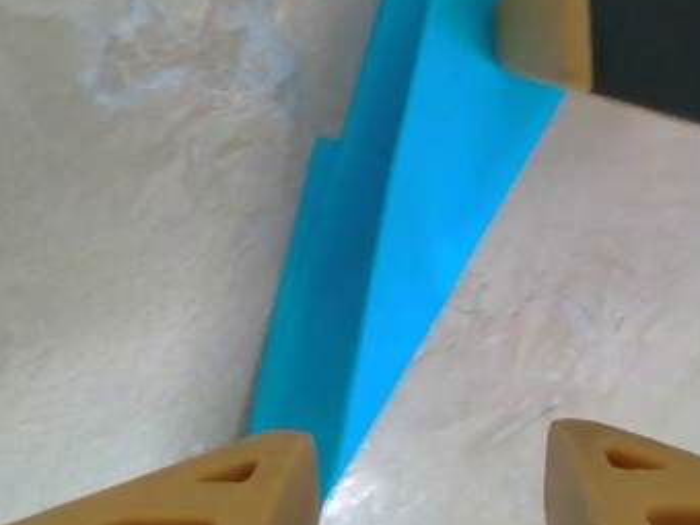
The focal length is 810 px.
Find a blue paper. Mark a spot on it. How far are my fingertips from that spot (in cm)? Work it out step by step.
Where the fingertips would meet: pixel (424, 458), depth ~ 9.4 cm
Blue paper: pixel (400, 196), depth ~ 15.8 cm
Forward = object depth - fingertip depth = 15.8 - 9.4 = 6.4 cm
Right of the fingertips ~ -0.4 cm
Down from the fingertips ~ -2.8 cm
Distance = sqrt(forward**2 + right**2 + down**2) = sqrt(6.4**2 + (-0.4)**2 + (-2.8)**2) = 7.0 cm
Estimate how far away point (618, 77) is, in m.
0.131
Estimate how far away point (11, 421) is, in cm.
12.6
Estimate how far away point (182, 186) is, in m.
0.144
